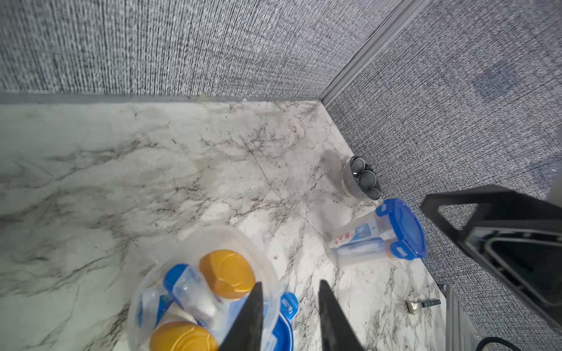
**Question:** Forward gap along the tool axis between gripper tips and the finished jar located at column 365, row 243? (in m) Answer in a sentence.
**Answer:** It's 0.174m.

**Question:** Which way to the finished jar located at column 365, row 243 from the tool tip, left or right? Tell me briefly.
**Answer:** Right, that's it.

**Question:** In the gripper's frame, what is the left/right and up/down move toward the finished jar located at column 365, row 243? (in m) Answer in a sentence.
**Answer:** Move the gripper 0.124m to the right and 0.140m down.

